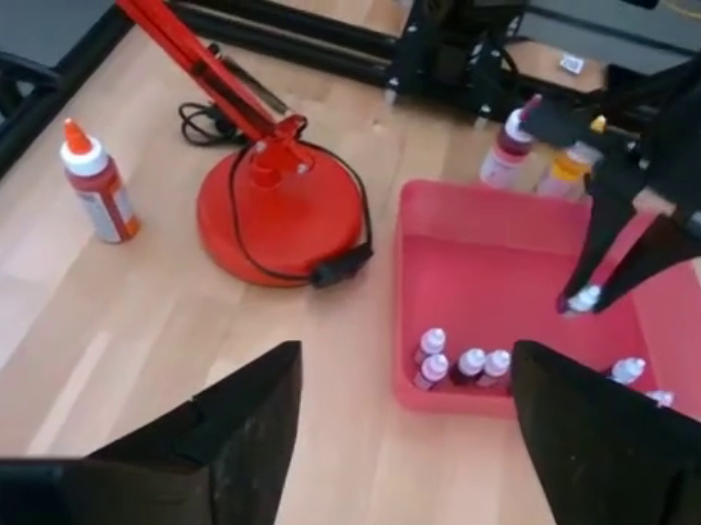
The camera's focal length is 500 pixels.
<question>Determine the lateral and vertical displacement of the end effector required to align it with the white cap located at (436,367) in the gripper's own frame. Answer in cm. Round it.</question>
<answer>right: 4 centimeters / down: 13 centimeters</answer>
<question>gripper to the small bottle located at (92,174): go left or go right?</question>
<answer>left</answer>
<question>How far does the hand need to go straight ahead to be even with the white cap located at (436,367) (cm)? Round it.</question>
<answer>approximately 23 centimeters</answer>
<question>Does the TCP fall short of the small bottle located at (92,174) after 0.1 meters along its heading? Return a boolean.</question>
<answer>true</answer>
